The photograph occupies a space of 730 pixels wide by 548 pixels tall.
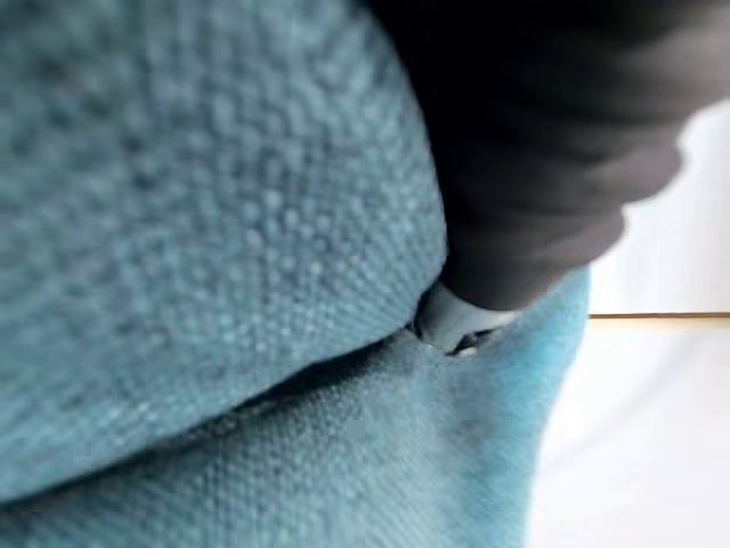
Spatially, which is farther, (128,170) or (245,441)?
(245,441)

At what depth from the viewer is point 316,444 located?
0.234 ft

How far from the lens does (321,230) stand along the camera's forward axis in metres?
0.06

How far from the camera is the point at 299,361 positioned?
6.7 centimetres

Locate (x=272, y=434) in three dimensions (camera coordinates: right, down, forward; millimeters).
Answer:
(-20, 29, 66)

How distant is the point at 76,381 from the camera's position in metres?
0.04

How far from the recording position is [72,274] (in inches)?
1.59

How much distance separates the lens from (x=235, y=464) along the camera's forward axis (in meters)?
0.06

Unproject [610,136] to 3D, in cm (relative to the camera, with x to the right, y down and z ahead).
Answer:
(3.6, -2.2, 5.3)

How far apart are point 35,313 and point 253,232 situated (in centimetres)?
2.6

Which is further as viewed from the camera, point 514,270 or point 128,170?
point 514,270

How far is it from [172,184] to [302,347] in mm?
35

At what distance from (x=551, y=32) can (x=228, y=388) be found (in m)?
0.07

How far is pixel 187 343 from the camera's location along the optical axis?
0.171ft

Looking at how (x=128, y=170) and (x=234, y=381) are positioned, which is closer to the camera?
(x=128, y=170)

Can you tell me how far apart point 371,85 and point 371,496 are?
0.272 feet

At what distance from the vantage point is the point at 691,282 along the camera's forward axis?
0.72m

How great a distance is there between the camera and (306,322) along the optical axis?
2.46 inches

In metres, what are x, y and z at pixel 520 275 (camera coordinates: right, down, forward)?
(0.031, -0.002, 0.074)

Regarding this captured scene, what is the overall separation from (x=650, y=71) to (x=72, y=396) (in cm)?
8.7

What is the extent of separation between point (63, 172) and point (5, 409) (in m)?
0.03
